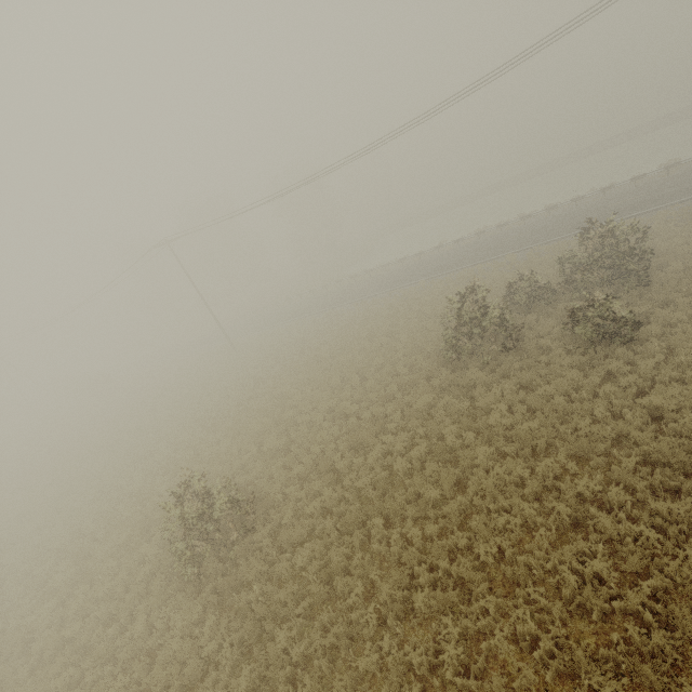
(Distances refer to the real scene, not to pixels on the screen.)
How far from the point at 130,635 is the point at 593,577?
12.8 m

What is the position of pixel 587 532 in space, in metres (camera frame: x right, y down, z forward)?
(5.59, 4.31, 8.00)

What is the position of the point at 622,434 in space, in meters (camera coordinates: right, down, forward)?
(7.78, 2.48, 9.74)

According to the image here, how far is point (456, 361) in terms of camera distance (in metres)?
15.5

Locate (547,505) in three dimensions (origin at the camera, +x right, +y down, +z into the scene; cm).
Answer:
(493, 390, 845)

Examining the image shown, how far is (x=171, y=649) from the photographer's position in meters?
9.50

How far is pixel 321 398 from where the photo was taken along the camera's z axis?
18875 millimetres

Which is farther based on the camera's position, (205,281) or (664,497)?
(205,281)

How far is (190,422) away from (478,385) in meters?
18.4

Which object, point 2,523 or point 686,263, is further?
point 2,523

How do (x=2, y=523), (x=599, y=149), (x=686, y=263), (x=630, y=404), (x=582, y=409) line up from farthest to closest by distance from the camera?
1. (x=599, y=149)
2. (x=2, y=523)
3. (x=686, y=263)
4. (x=582, y=409)
5. (x=630, y=404)

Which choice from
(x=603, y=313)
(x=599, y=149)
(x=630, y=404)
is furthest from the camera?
(x=599, y=149)

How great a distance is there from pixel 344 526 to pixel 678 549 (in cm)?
759

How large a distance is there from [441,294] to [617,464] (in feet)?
58.2

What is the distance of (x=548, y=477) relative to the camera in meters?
9.39

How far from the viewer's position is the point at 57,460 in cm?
2750

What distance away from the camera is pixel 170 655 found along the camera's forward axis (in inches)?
372

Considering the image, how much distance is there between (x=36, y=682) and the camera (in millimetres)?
10250

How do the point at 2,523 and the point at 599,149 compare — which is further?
the point at 599,149

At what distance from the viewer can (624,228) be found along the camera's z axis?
1408 cm

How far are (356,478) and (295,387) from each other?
9511 millimetres
